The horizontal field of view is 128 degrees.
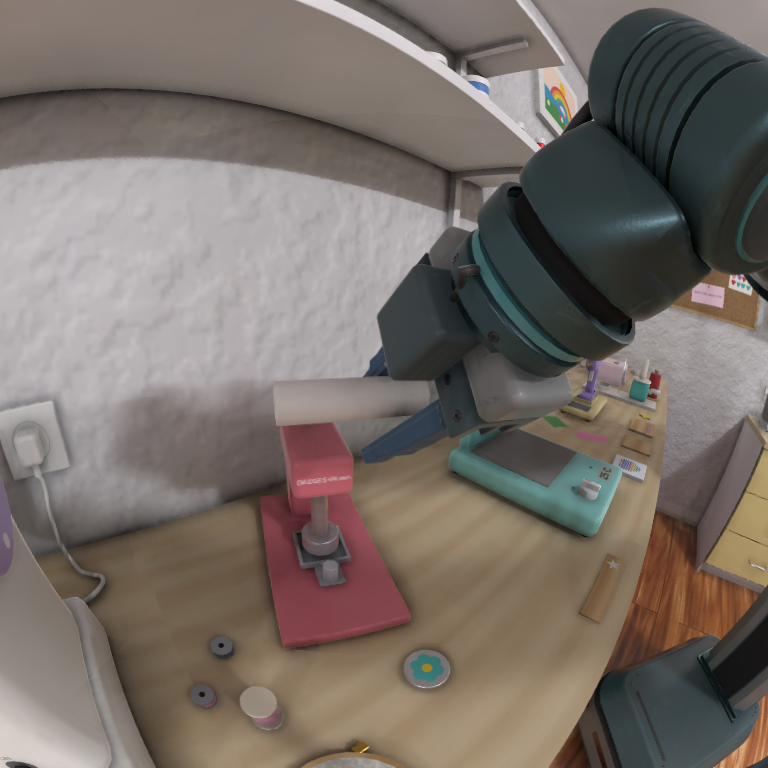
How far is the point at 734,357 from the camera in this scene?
1.161 metres

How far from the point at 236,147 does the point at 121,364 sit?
28.5 cm

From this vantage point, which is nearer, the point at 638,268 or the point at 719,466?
the point at 638,268

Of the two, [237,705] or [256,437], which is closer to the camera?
[237,705]

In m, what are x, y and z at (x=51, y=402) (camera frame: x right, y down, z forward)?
(-0.355, 0.020, 0.246)

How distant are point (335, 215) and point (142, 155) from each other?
0.274 m

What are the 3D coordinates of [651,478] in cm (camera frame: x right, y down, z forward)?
(56.5, 19.9, 55.5)

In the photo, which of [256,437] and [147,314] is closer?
[147,314]

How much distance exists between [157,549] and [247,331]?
0.306m

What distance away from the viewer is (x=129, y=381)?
317mm

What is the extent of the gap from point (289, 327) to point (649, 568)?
1.868 m

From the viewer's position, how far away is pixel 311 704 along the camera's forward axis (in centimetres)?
19.7

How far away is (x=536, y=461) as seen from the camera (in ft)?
1.758

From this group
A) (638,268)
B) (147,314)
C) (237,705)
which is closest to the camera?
(638,268)

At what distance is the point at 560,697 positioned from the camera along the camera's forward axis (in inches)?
7.59

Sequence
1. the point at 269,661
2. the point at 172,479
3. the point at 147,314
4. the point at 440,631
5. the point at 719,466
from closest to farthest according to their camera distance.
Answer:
the point at 269,661 → the point at 440,631 → the point at 147,314 → the point at 172,479 → the point at 719,466

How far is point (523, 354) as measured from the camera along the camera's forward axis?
10.2 centimetres

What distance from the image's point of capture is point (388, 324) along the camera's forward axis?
0.132m

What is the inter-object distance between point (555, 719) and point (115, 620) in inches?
17.12

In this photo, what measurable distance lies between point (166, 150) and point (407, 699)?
591 mm

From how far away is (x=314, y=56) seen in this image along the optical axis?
0.703ft

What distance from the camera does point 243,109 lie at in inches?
11.85

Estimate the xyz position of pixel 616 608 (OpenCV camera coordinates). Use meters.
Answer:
(0.277, 0.268, 0.283)
